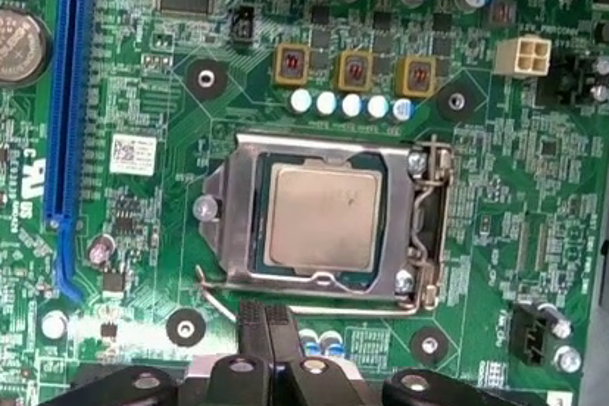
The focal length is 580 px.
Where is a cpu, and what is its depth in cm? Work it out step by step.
Pixel: (324, 216)
Edge pixels: (268, 212), (378, 221)
Apparent size = √((378 − 268)² + (221 − 212)²) = 110 px
Actual size ≈ 3.2 cm
Depth = focal length × actual size ÷ apparent size = 580 × 3.2 ÷ 110 = 16.9 cm
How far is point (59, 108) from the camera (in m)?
0.160
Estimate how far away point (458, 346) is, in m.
0.178
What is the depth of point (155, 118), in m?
0.171
